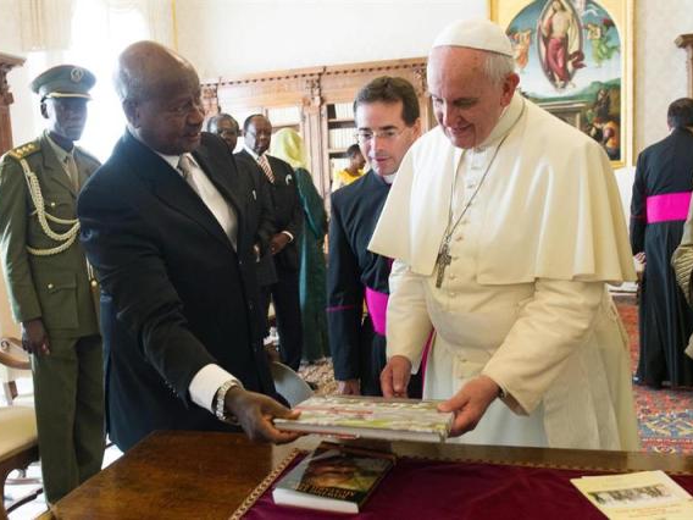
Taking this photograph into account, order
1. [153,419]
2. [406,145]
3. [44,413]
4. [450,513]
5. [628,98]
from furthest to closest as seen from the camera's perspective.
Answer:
[628,98] > [44,413] > [406,145] > [153,419] > [450,513]

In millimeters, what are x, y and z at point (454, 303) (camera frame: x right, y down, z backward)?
(284, 114, -1890)

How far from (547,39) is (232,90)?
432 centimetres

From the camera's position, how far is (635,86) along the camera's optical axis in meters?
9.06

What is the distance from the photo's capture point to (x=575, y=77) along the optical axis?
9310 millimetres

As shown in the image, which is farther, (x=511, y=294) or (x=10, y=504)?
(x=10, y=504)

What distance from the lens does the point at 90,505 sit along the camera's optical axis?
1.39 m

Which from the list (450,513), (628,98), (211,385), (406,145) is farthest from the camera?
(628,98)

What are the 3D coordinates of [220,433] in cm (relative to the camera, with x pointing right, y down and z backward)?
(-31, 42, -174)

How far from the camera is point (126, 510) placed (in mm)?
1350

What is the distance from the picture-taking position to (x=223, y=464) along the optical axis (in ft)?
5.05

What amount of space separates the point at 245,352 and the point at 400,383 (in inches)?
16.5

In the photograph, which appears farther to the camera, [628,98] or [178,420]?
[628,98]

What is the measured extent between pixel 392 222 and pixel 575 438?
2.51ft

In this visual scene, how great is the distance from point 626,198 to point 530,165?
8135mm

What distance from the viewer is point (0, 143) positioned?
7.09 meters

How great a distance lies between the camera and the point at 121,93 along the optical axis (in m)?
1.73

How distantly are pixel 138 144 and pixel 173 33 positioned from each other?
9603mm

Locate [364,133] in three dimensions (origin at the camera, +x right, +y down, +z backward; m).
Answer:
(0.06, -0.43, -2.46)

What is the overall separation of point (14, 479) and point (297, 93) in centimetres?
698

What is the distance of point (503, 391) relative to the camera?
5.40 feet

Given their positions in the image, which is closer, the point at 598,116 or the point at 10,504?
the point at 10,504

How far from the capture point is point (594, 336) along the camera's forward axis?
1918 mm
